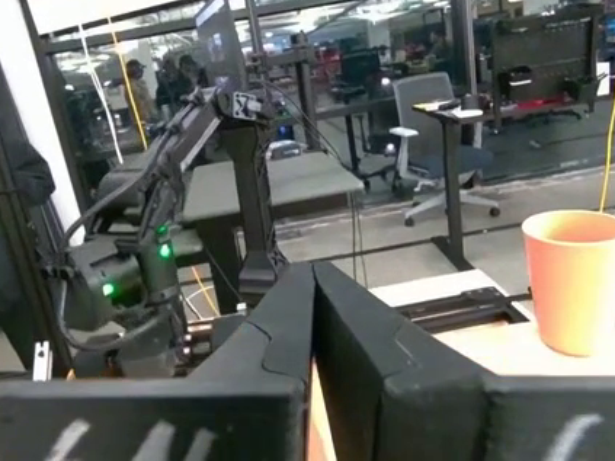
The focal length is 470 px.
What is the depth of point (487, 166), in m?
3.449
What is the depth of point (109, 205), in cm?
48.7
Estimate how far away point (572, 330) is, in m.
0.450
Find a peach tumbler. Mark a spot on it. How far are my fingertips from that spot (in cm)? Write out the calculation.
Where the fingertips would meet: at (316, 280), depth ≈ 10.9 cm
Peach tumbler: at (586, 272), depth ≈ 41.9 cm
Forward = object depth − fingertip depth = 41.9 − 10.9 = 31.0 cm
Right of the fingertips ≈ 27.3 cm
Down from the fingertips ≈ 4.6 cm
Straight-line distance = √(forward² + right² + down²) = √(31.0² + 27.3² + 4.6²) = 41.6 cm
